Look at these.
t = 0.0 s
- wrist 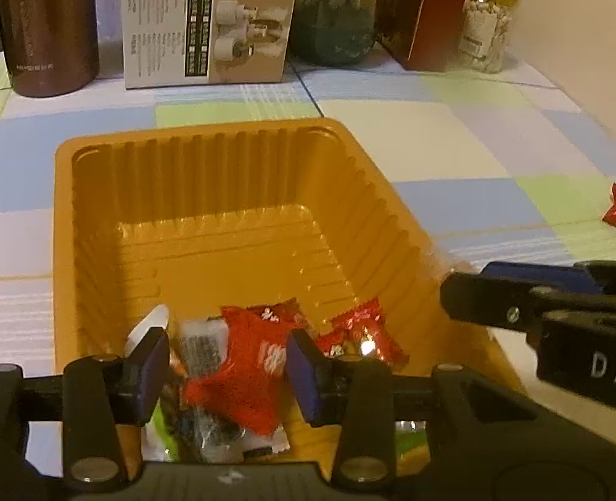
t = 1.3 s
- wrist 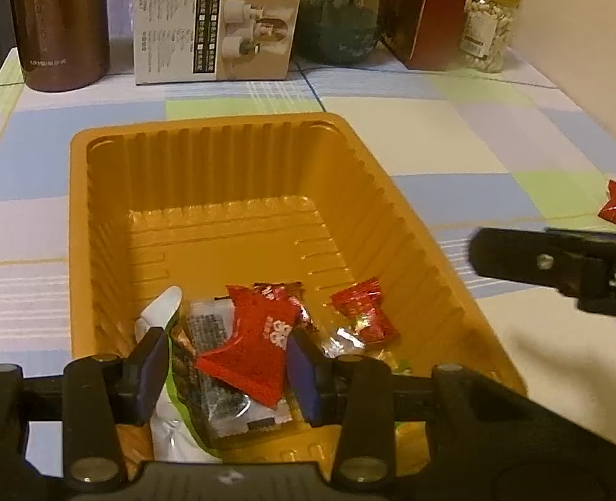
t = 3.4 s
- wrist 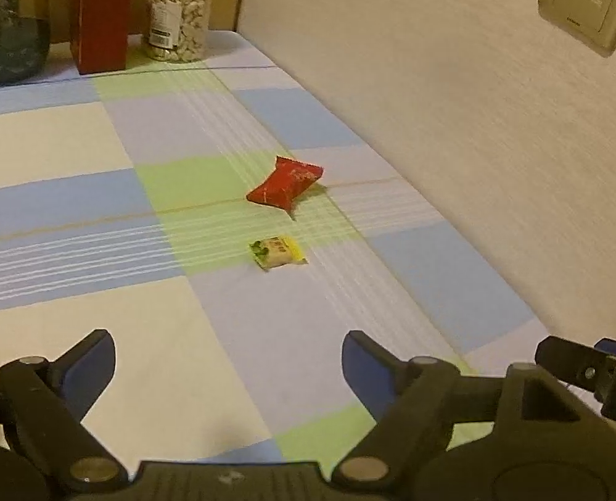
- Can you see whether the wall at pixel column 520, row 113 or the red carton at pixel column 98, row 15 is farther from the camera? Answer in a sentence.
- Of the wall at pixel column 520, row 113 and the red carton at pixel column 98, row 15, the one sitting further away is the red carton.
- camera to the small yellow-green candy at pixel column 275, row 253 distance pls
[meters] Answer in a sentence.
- Along the camera's viewing axis, the small yellow-green candy at pixel column 275, row 253 is 0.378 m out.
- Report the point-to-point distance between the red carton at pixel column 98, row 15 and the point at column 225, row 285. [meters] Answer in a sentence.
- Going straight from the red carton at pixel column 98, row 15 to the point at column 225, row 285 covers 0.400 m.
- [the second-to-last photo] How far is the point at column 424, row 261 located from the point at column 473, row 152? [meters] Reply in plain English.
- Straight-line distance, the point at column 424, row 261 to the point at column 473, row 152: 0.257 m.
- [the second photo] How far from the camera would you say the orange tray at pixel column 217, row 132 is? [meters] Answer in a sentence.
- The estimated depth of the orange tray at pixel column 217, row 132 from the camera is 0.326 m.
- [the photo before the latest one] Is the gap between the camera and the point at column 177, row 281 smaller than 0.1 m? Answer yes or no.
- no
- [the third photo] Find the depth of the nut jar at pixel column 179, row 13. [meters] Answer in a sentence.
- From the lens, the nut jar at pixel column 179, row 13 is about 0.559 m away.
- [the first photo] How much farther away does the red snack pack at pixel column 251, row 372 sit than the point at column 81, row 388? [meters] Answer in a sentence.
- Taking the point at column 81, row 388 as the reference, the red snack pack at pixel column 251, row 372 is farther away by 0.130 m.
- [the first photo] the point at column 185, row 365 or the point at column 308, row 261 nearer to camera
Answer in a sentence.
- Between the point at column 185, row 365 and the point at column 308, row 261, the one that comes first in depth is the point at column 185, row 365.
